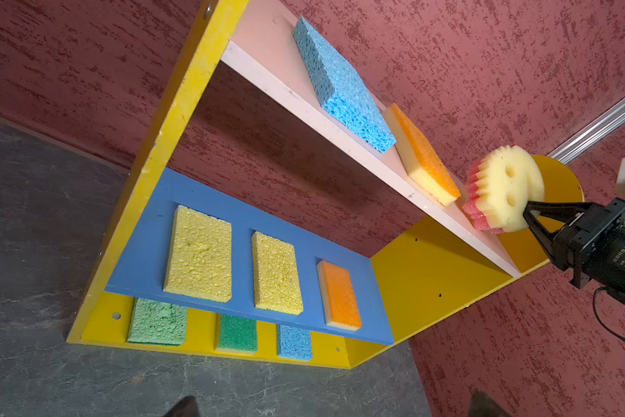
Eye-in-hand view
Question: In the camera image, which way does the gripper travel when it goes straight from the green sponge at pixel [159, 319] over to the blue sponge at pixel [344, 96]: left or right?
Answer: Right.

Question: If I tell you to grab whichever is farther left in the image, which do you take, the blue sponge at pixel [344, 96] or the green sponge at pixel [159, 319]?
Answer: The green sponge.

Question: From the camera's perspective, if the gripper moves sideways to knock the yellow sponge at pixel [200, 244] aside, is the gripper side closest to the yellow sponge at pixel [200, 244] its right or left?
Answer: Left.

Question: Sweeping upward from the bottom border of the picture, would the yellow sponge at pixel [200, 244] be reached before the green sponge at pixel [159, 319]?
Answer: No.

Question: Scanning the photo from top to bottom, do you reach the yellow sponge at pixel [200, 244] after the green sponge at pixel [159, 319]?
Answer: No.

